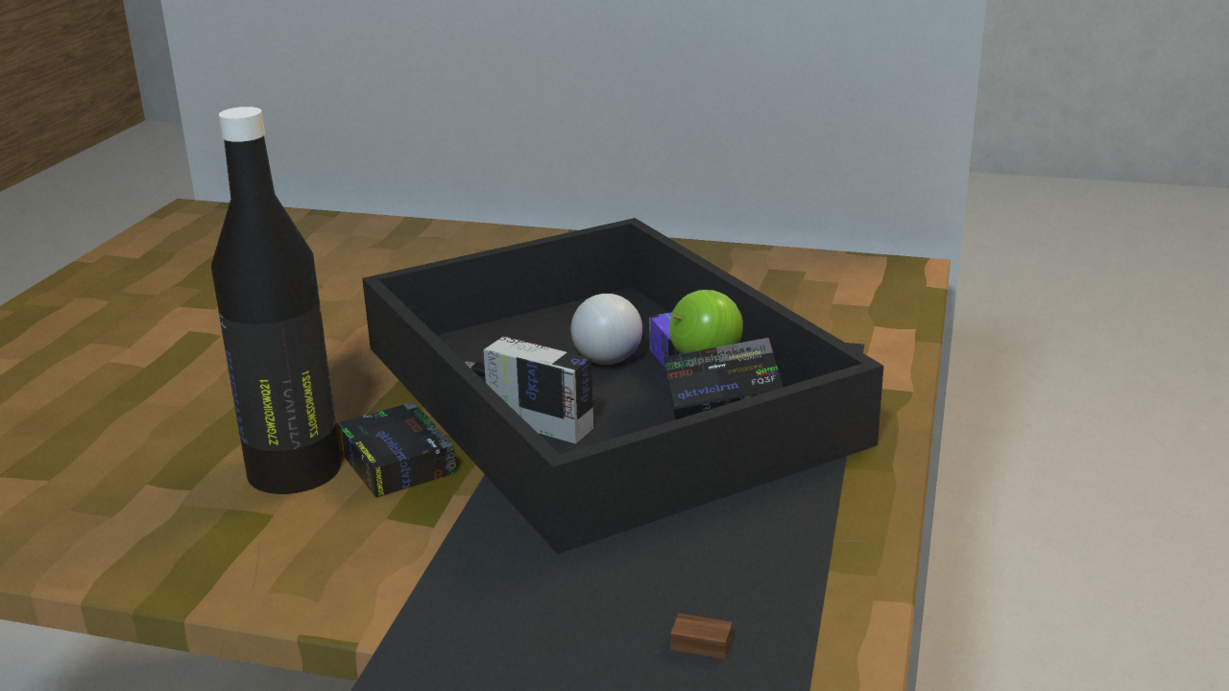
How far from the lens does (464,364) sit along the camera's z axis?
107.3 centimetres

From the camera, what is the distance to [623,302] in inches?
47.29

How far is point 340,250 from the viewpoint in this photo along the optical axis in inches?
59.40

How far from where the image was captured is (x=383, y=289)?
121.5 centimetres

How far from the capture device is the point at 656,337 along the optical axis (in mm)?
1225

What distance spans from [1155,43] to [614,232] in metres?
3.013

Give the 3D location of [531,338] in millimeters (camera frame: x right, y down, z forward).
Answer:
(-81, -7, 1280)

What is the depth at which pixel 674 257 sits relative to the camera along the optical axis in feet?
4.237

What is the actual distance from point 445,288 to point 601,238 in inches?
6.92

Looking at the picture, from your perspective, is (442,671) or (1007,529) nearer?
(442,671)

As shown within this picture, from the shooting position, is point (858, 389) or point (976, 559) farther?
point (976, 559)

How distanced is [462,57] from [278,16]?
0.239 m

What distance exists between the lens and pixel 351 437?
1.064 m

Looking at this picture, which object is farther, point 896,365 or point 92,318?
point 92,318

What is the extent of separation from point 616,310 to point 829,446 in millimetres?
245

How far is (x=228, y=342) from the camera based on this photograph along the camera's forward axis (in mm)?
995

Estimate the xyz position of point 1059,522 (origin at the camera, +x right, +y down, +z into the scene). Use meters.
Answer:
(0.805, 0.320, 2.361)

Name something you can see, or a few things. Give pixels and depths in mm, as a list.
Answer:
- box (542,387): 1088 mm
